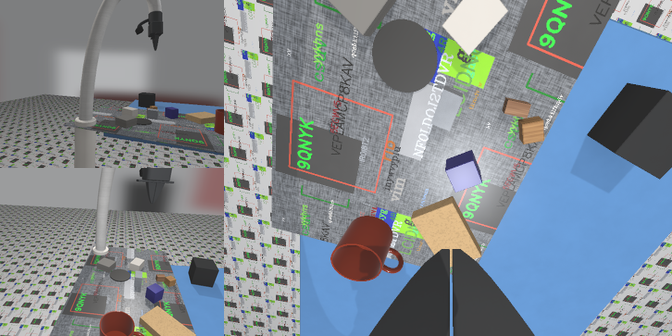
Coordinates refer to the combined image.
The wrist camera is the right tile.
The in-plane displacement between the gripper axis and the coaster amounts to 0.063 m left and 0.084 m up.
In this image, the depth of the block at (x=447, y=108) is roughly 0.355 m.
In the pointing direction, the distance still to close between the jaws and the coaster is 0.324 m.
As shown by the wrist cam, the gripper reaches the block at (x=447, y=108) in aim by moving up.
I need to move sideways to line up with the block at (x=447, y=108), and the move is 0.004 m left.
